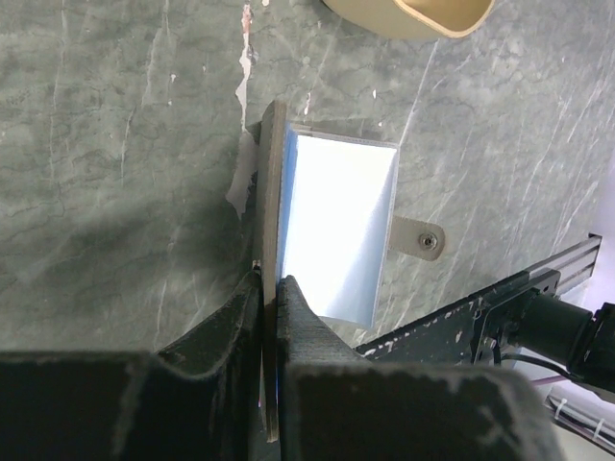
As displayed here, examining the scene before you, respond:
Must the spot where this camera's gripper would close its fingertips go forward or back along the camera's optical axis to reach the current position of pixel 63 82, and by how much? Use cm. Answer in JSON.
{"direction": "back", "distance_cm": 2.0}

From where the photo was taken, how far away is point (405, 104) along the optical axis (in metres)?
0.247

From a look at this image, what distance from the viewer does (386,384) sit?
3.3 centimetres

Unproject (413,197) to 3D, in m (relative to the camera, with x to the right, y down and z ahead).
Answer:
(0.070, -0.022, 0.279)

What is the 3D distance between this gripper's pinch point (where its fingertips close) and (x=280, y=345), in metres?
0.064

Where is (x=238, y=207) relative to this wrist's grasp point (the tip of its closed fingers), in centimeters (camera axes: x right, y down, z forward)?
(-1.9, -2.9, 3.9)

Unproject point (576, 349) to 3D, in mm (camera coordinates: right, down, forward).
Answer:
(256, 113, 403)

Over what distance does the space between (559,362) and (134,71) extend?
458mm

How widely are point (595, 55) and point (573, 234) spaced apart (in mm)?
229

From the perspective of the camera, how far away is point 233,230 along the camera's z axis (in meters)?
0.189

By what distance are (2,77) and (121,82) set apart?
1.37 inches

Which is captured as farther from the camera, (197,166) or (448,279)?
(448,279)

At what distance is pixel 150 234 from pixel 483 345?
36.2 cm

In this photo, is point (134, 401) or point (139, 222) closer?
point (134, 401)

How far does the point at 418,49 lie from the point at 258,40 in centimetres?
11.3

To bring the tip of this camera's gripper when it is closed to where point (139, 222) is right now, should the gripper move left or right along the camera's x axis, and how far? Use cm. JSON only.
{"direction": "left", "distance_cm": 5.2}

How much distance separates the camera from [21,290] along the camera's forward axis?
0.136 m

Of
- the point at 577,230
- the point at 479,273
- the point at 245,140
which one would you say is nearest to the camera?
the point at 245,140

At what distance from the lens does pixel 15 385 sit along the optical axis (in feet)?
0.104

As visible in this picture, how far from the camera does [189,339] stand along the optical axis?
0.087 m

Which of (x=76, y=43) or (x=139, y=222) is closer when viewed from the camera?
(x=76, y=43)

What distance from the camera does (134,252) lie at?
0.159 m

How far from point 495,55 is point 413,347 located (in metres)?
0.228

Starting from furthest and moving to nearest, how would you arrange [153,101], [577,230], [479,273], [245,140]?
[577,230] > [479,273] > [245,140] > [153,101]

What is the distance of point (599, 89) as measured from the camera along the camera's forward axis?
46.9 cm

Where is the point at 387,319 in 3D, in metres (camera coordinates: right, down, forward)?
(0.057, 0.064, 0.300)

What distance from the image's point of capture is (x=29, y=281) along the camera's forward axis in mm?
137
